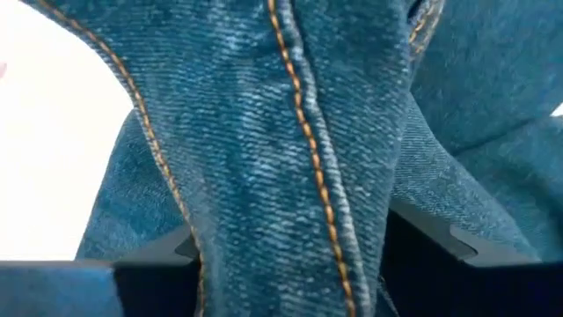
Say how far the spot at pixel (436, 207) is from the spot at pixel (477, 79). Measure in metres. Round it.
0.11 metres.
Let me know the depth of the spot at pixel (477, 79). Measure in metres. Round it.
0.17 metres.
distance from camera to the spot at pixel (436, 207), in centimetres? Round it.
10 centimetres.
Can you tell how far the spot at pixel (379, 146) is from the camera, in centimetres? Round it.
6 centimetres.
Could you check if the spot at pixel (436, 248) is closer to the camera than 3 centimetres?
No.
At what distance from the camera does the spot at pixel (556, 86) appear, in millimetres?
185 millimetres.
